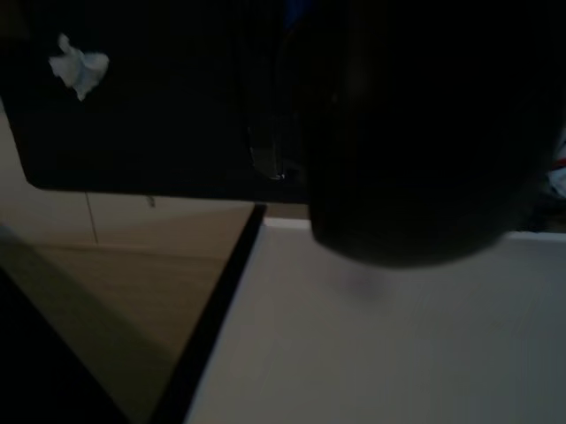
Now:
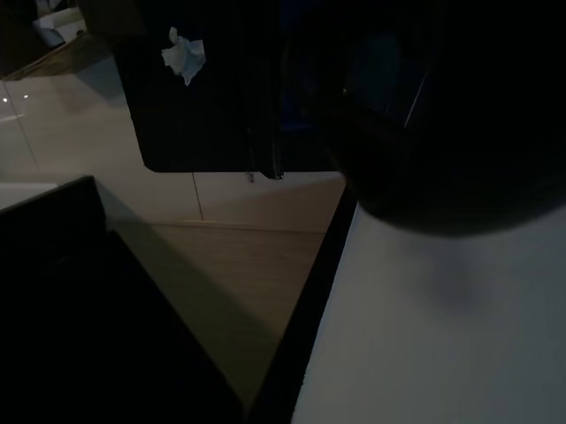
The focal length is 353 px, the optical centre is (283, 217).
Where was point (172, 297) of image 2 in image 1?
[57, 325]
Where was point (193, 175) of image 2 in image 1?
[86, 195]
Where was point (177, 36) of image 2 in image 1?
[68, 46]
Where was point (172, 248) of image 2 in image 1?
[59, 272]
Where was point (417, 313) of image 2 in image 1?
[290, 376]
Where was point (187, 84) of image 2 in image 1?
[80, 98]
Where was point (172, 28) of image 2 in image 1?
[63, 36]
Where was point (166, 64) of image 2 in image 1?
[55, 74]
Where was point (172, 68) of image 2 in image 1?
[63, 79]
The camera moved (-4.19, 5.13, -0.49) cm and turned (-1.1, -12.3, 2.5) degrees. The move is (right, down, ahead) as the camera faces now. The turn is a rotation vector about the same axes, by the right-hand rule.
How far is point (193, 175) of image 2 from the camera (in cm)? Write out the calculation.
Match in image 1: (86, 195)
Lens distortion: small
Corrected for the turn = (86, 195) rotated by (1.1, 12.3, -2.5) degrees = (175, 197)
Parallax in y = 197 - 175 = 22 px
Pixels from centre = 197 - 217 = -20 px
Depth = (focal length * move down - pixels from centre * move ahead) / parallax = (353 * 5.13 - (-20) * (-0.49)) / 22 = (1810.89 - 9.8) / 22 = 1801.09 / 22 = 81.9 cm
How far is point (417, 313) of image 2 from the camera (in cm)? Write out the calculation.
Match in image 1: (290, 376)
Lens distortion: small
Corrected for the turn = (290, 376) rotated by (1.1, 12.3, -2.5) degrees = (374, 370)
Parallax in y = 370 - 313 = 57 px
Pixels from centre = 370 - 217 = 153 px
Depth = (focal length * move down - pixels from centre * move ahead) / parallax = (353 * 5.13 - 153 * (-0.49)) / 57 = (1810.89 - (-74.97)) / 57 = 1885.86 / 57 = 33.1 cm
